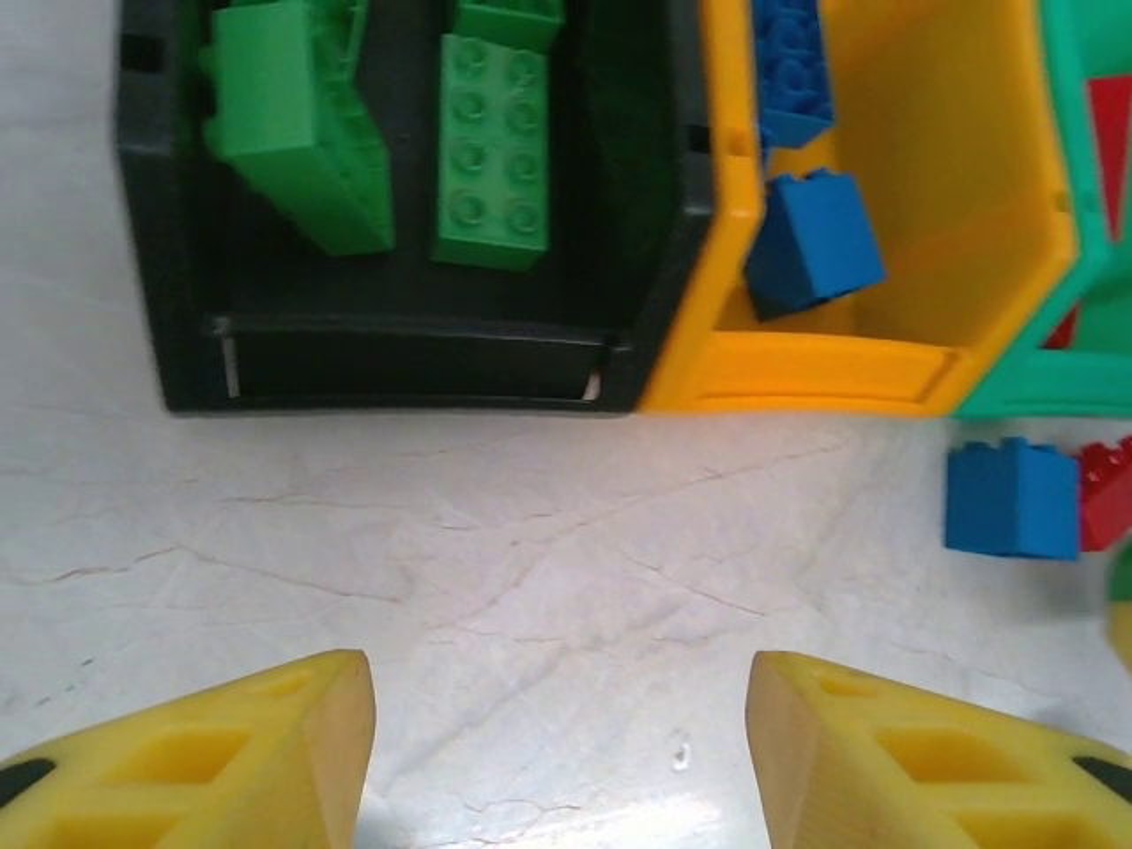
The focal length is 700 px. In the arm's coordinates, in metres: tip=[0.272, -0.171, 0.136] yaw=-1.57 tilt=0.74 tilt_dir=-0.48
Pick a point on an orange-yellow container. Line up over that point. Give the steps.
Orange-yellow container: pixel (945, 133)
Going straight down, the gripper lands at: (401, 621)
Gap right in the image ≈ 0.163 m
Gap up in the image ≈ 0.156 m
Image right, in the arm's axes = (cos(yaw), sin(yaw)) = (cos(-1.57), sin(-1.57)) = (0.001, -1.000)
Image up, in the arm's axes = (-sin(yaw), cos(yaw)) = (1.000, 0.001)
Move = gap right × image right + gap up × image up = 0.163 × (0.001, -1.000) + 0.156 × (1.000, 0.001) = (0.156, -0.163) m
New position = tip + move = (0.272, -0.171) + (0.156, -0.163) = (0.428, -0.334) m
Distance to move = √(0.156² + (-0.163)²) = 0.226 m
Already lined up (within 0.02 m)? 0.226 ≥ 0.02, so no
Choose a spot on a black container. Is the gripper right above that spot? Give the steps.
Black container: pixel (266, 322)
Going straight down, the gripper lands at: (401, 621)
Gap right in the image ≈ -0.041 m
Gap up in the image ≈ 0.068 m
Image right, in the arm's axes = (cos(yaw), sin(yaw)) = (cos(-1.57), sin(-1.57)) = (0.001, -1.000)
Image up, in the arm's axes = (-sin(yaw), cos(yaw)) = (1.000, 0.001)
Move = gap right × image right + gap up × image up = -0.041 × (0.001, -1.000) + 0.068 × (1.000, 0.001) = (0.068, 0.041) m
New position = tip + move = (0.272, -0.171) + (0.068, 0.041) = (0.340, -0.130) m
Distance to move = √(0.068² + 0.041²) = 0.079 m
Lined up (within 0.02 m)? 0.079 ≥ 0.02, so no
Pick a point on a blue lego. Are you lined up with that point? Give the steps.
Blue lego: pixel (1012, 494)
Going straight down, the gripper lands at: (401, 621)
Gap right in the image ≈ 0.212 m
Gap up in the image ≈ 0.039 m
Image right, in the arm's axes = (cos(yaw), sin(yaw)) = (cos(-1.57), sin(-1.57)) = (0.001, -1.000)
Image up, in the arm's axes = (-sin(yaw), cos(yaw)) = (1.000, 0.001)
Move = gap right × image right + gap up × image up = 0.212 × (0.001, -1.000) + 0.039 × (1.000, 0.001) = (0.039, -0.212) m
New position = tip + move = (0.272, -0.171) + (0.039, -0.212) = (0.311, -0.383) m
Distance to move = √(0.039² + (-0.212)²) = 0.216 m
Lined up (within 0.02 m)? 0.216 ≥ 0.02, so no
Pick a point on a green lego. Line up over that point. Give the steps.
Green lego: pixel (492, 207)
Going straight down, the gripper lands at: (401, 621)
Gap right in the image ≈ 0.017 m
Gap up in the image ≈ 0.116 m
Image right, in the arm's axes = (cos(yaw), sin(yaw)) = (cos(-1.57), sin(-1.57)) = (0.001, -1.000)
Image up, in the arm's axes = (-sin(yaw), cos(yaw)) = (1.000, 0.001)
Move = gap right × image right + gap up × image up = 0.017 × (0.001, -1.000) + 0.116 × (1.000, 0.001) = (0.116, -0.017) m
New position = tip + move = (0.272, -0.171) + (0.116, -0.017) = (0.388, -0.188) m
Distance to move = √(0.116² + (-0.017)²) = 0.117 m
Already lined up (within 0.02 m)? 0.117 ≥ 0.02, so no
